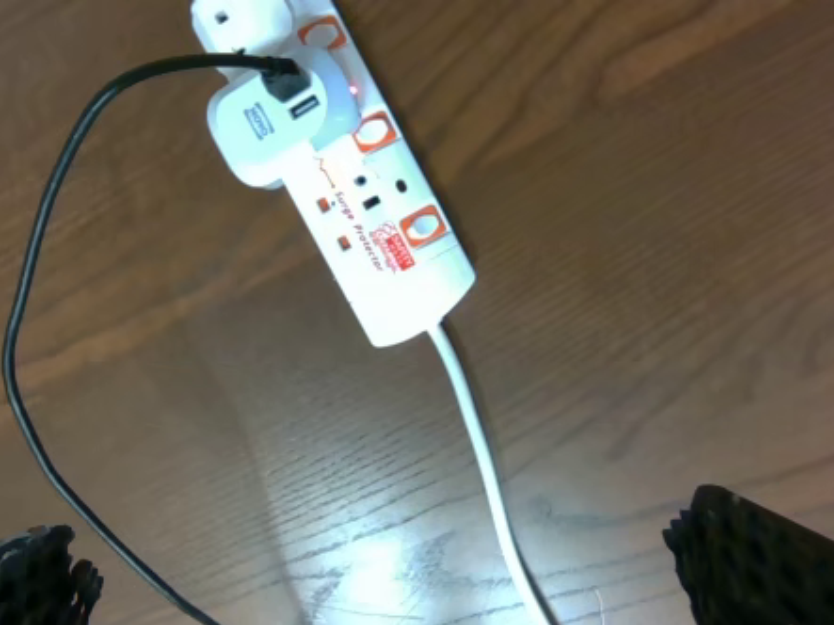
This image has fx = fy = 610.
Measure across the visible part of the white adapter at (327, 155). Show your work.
Real size ≈ 7.7 cm
Edge pixels: (270, 187), (394, 120)
Size in the image = √((394 − 270)² + (187 − 120)²) = 141 px
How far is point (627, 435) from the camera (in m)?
0.34
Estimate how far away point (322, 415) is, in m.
0.36
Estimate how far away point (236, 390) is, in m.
0.36
